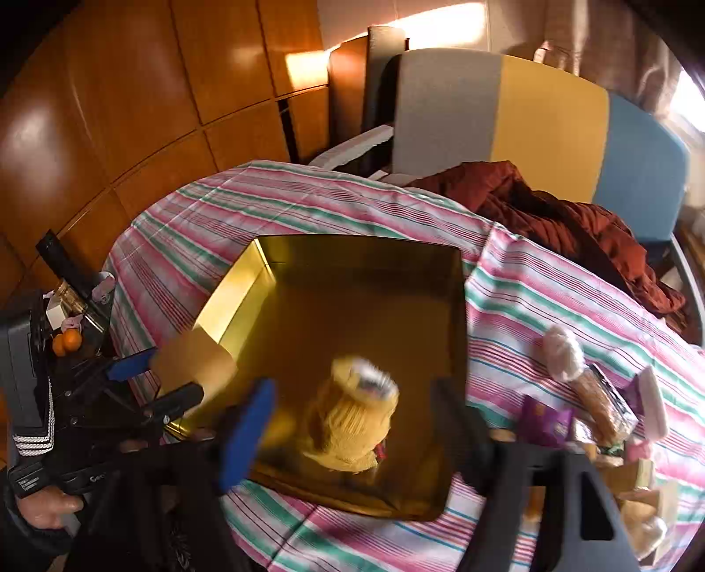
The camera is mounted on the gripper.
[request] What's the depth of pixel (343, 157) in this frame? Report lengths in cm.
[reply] 71.5 centimetres
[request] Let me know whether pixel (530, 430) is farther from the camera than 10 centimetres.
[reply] yep
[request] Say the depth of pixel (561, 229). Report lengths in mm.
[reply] 390 millimetres
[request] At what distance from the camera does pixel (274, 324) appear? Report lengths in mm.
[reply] 315 millimetres
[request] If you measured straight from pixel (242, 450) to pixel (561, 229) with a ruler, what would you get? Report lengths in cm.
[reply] 57.8 centimetres
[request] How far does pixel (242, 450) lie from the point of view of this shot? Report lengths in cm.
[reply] 7.8 centimetres
